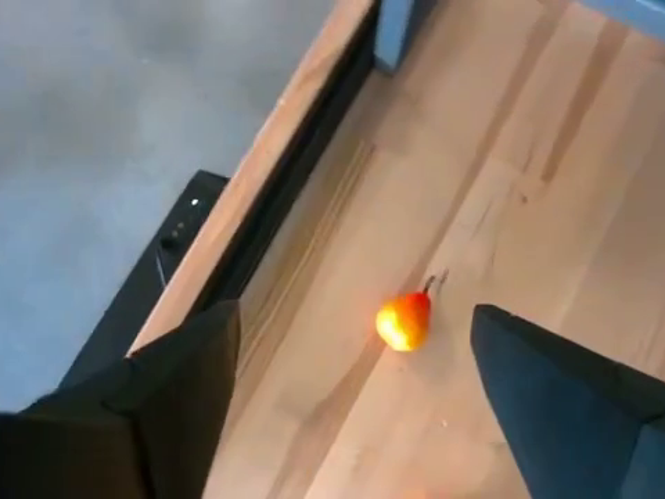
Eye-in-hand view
Given the surface at [168, 110] and the surface at [229, 289], the farther one from the lens is the surface at [168, 110].
The surface at [136, 112] lies at a distance from the surface at [481, 467] of about 1268mm.
The surface at [162, 94] and the surface at [69, 258] are 518mm apart.
Of the surface at [69, 258] and the surface at [499, 96], the camera is farther from the surface at [69, 258].
Seen from the camera, the surface at [162, 94] lies at a depth of 1245mm.
In camera coordinates, the surface at [136, 112] has a depth of 1237mm.
From where the picture was taken, the surface at [481, 467] is about 270mm away.
The direct distance between the surface at [229, 289] and the surface at [168, 110] works out to 1118mm.
